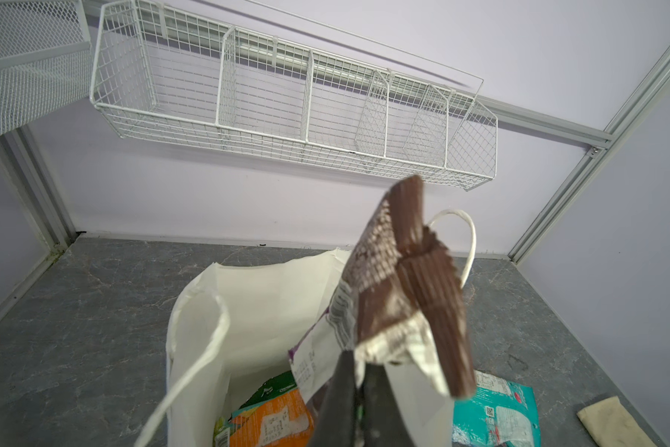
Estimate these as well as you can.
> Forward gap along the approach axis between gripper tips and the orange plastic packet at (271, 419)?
approximately 9.7 centimetres
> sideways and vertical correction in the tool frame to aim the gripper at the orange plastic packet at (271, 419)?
left: 9.1 centimetres, down: 22.2 centimetres
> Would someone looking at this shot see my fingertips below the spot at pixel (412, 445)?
no
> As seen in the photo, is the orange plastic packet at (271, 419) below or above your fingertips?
below
